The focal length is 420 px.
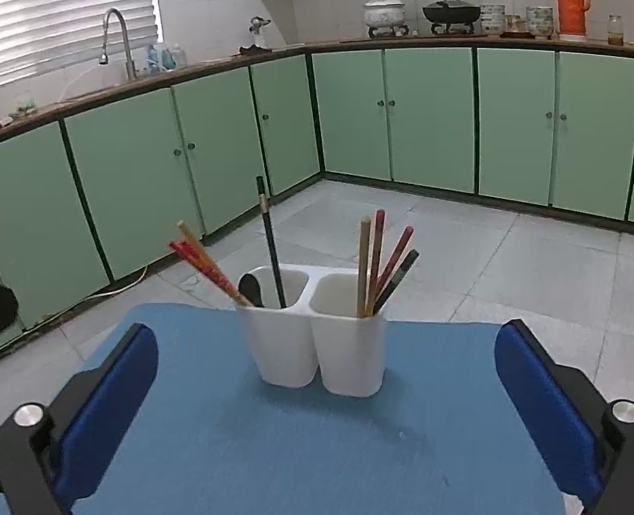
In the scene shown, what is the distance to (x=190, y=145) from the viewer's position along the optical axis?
5.470 ft

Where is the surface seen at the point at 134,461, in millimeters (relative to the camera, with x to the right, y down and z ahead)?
(-192, 222, 381)

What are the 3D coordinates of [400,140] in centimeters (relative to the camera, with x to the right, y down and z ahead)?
(41.2, -57.3, 199.3)

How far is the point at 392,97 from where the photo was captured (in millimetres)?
1897

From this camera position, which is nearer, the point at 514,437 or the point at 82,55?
the point at 514,437

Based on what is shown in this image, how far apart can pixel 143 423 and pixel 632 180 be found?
70.27 inches

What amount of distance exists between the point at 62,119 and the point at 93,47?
27.60 inches

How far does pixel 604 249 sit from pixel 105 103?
1997mm

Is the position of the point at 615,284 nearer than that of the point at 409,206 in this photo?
Yes

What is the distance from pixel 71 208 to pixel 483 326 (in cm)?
141.9

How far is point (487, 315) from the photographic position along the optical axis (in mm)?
1235

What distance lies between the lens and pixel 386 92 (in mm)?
1900

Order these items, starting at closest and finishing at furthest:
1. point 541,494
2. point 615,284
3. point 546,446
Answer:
point 546,446
point 541,494
point 615,284

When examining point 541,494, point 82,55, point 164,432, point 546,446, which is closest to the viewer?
point 546,446

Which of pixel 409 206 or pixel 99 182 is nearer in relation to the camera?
pixel 99 182

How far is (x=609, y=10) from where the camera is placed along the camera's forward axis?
55.09 inches

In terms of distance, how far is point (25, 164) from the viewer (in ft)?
3.841

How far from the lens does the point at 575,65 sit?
50.13 inches

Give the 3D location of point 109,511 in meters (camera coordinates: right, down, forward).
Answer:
(-0.202, 0.258, 0.324)

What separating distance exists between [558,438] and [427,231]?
1.715 meters

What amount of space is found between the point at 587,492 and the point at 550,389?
1.15 inches

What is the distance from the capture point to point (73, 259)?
141.1cm

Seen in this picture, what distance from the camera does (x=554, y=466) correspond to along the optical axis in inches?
3.22
